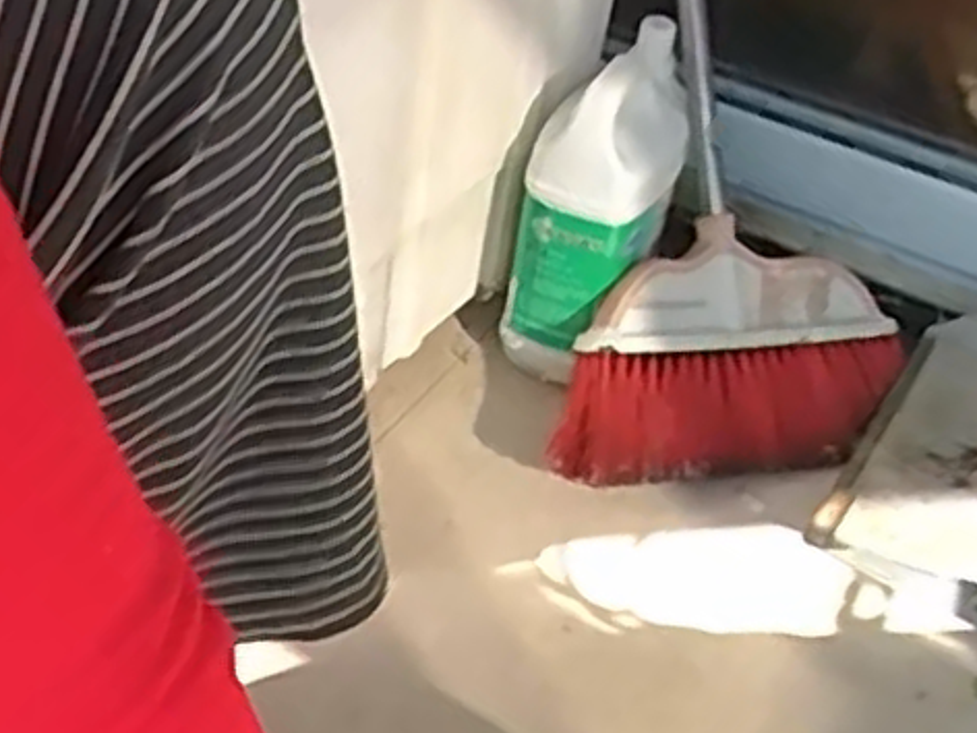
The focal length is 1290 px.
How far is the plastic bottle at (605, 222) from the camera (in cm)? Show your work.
Opposite edges: (660, 14), (536, 377)
Physical size ≈ 26.7 cm
Apparent size = √((660 - 536)² + (377 - 14)²) = 384 px
Distance from the camera = focal length · physical size / apparent size = 1290 · 26.7 / 384 = 89.7 cm
